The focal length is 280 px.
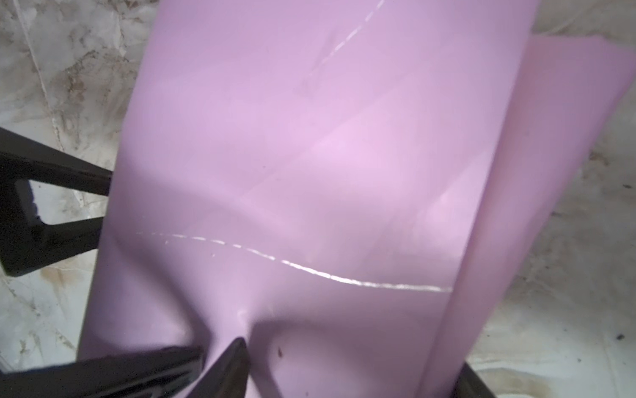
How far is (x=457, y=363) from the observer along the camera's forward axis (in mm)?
71

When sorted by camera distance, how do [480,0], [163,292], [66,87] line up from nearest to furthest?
1. [480,0]
2. [163,292]
3. [66,87]

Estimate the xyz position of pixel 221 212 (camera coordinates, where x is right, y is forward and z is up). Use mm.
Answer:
(-30, 93, -4)

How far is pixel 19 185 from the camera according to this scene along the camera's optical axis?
0.130 m

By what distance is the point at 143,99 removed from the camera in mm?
99

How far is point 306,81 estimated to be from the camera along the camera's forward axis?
7.5cm

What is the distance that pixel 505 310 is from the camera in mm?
133

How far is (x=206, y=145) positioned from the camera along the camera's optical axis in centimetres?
9.1

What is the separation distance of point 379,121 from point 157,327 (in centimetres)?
10.3

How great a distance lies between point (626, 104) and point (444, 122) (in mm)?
120

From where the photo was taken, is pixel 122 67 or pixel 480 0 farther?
pixel 122 67

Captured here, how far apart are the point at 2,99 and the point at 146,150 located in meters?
0.296

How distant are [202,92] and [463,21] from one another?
0.074 meters

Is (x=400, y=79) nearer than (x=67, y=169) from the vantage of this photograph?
Yes

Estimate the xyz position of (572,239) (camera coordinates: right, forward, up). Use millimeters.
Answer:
(117, 122, -17)

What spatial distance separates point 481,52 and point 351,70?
0.029 metres

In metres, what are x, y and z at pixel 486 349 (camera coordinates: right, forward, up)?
(0.084, 0.137, -0.070)

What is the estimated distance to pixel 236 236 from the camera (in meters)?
0.092

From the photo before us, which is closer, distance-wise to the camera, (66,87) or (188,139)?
(188,139)

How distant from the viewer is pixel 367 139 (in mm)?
69

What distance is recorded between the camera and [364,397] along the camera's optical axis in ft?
0.260

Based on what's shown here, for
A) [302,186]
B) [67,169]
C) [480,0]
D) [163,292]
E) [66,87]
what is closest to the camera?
[480,0]

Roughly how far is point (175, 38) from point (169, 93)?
16mm
